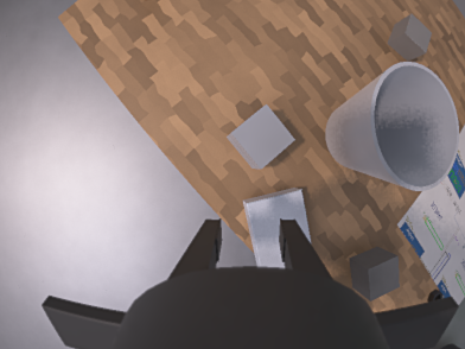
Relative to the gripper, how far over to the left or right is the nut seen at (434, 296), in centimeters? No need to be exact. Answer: Just about 24 cm right.
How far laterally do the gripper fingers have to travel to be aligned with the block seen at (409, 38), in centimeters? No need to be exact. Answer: Best guess: 17 cm right.
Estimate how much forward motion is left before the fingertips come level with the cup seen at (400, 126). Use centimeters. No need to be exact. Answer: About 12 cm.
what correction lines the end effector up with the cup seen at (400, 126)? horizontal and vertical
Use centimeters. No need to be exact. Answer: 14 cm right and 3 cm up, then it's aligned.
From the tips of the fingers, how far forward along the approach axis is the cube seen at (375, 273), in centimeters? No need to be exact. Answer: Close to 7 cm.
